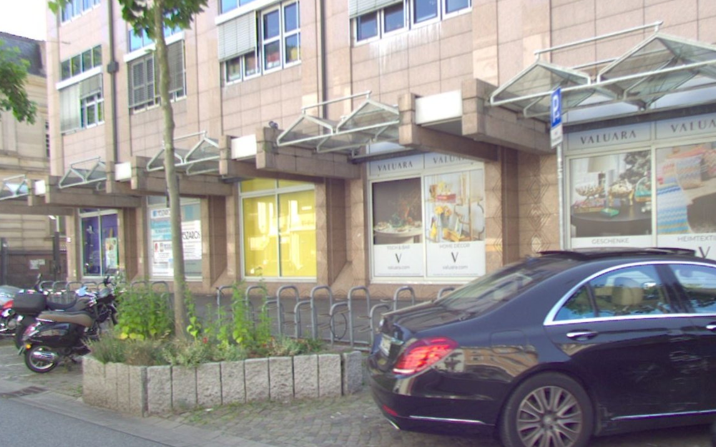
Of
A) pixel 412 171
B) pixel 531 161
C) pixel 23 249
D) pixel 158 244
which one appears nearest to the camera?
pixel 531 161

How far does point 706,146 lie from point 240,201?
13.5 m

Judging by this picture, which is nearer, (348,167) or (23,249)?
(348,167)

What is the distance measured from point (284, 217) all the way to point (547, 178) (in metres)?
9.00

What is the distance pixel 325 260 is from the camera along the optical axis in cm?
1721

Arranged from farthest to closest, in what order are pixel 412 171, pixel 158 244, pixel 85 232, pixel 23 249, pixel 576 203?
pixel 23 249 → pixel 85 232 → pixel 158 244 → pixel 412 171 → pixel 576 203

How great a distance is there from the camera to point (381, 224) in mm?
16232

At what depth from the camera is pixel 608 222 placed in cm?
1243

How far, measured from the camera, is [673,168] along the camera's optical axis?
11583 mm

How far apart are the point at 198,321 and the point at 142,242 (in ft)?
53.8

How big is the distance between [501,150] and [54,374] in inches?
381

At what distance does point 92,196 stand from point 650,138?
59.6 feet

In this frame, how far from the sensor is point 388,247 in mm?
16046

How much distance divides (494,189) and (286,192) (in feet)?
22.9

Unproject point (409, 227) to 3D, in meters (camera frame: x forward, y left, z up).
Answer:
(15.68, -1.31, -0.12)

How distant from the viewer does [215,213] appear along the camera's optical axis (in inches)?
825

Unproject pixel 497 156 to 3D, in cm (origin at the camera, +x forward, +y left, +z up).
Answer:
(1376, -309, 143)

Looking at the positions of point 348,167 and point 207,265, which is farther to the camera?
point 207,265

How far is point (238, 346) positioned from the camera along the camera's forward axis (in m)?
6.87

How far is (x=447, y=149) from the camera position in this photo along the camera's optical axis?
1222 centimetres

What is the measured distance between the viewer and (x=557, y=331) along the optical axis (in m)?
4.30

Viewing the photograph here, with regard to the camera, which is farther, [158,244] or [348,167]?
[158,244]

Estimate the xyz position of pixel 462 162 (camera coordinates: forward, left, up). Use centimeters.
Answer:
(1457, -245, 138)
